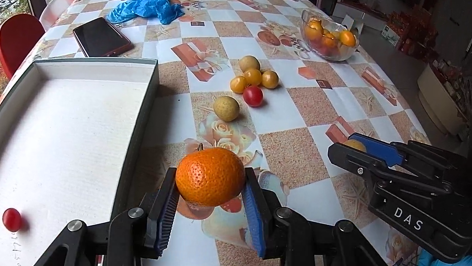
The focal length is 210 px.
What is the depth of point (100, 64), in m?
0.230
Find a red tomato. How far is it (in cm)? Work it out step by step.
Pixel: (252, 95)
Edges: (252, 85), (252, 106)
Apparent size = 106 - 85 = 21 px
Real size ≈ 2.4 cm
Distance = focal length * real size / apparent size = 210 * 2.4 / 21 = 24.0 cm
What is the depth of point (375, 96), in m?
0.281
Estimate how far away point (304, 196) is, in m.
0.172
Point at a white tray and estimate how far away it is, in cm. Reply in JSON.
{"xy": [56, 153], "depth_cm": 17.2}
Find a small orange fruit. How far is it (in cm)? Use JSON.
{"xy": [209, 177], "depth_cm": 9.8}
